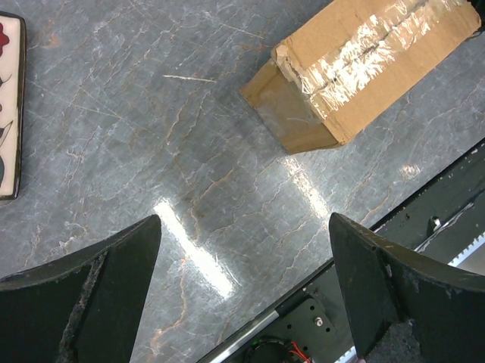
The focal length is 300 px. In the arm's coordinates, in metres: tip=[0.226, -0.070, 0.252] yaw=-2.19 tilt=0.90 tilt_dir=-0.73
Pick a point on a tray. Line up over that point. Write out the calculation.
Tray: pixel (7, 105)
Going straight down, the gripper lands at: (220, 198)
Error right in the picture ≈ -0.244 m
Error up in the picture ≈ 0.110 m
Picture right, in the arm's axes = (cos(yaw), sin(yaw)) = (cos(-2.19), sin(-2.19)) = (-0.580, -0.814)
Picture up, in the arm's axes = (-sin(yaw), cos(yaw)) = (0.814, -0.580)
Move = error right × picture right + error up × picture up = -0.244 × (-0.580, -0.814) + 0.110 × (0.814, -0.580) = (0.231, 0.135) m
Target = tip + move = (0.226, -0.070) + (0.231, 0.135) = (0.457, 0.065) m
Distance to move = √(0.231² + 0.135²) = 0.268 m
Lined up to begin with (within 0.02 m)? 0.268 ≥ 0.02, so no
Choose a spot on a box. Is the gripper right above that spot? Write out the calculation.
Box: pixel (357, 68)
Going straight down, the gripper lands at: (220, 198)
Error right in the picture ≈ 0.122 m
Error up in the picture ≈ 0.127 m
Picture right, in the arm's axes = (cos(yaw), sin(yaw)) = (cos(-2.19), sin(-2.19)) = (-0.580, -0.814)
Picture up, in the arm's axes = (-sin(yaw), cos(yaw)) = (0.814, -0.580)
Move = error right × picture right + error up × picture up = 0.122 × (-0.580, -0.814) + 0.127 × (0.814, -0.580) = (0.033, -0.173) m
Target = tip + move = (0.226, -0.070) + (0.033, -0.173) = (0.259, -0.243) m
Distance to move = √(0.033² + (-0.173)²) = 0.176 m
Lined up (within 0.02 m)? 0.176 ≥ 0.02, so no
